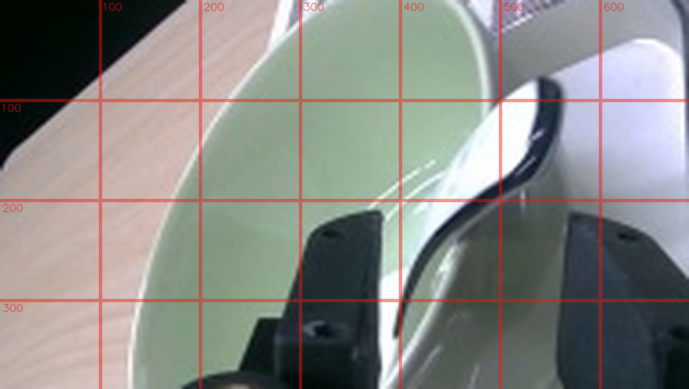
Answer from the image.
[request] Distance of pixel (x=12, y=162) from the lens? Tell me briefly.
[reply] Maybe 78.7 cm.
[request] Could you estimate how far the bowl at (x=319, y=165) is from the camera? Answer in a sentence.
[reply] It's 22.0 cm away.
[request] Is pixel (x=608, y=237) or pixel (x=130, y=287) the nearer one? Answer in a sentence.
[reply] Pixel (x=608, y=237) is nearer.
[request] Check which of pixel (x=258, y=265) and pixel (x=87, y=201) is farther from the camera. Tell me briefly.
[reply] pixel (x=87, y=201)
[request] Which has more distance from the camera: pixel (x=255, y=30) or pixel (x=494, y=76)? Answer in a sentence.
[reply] Pixel (x=255, y=30) is the more distant one.
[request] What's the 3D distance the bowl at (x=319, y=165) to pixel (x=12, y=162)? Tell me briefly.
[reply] 65.0 cm
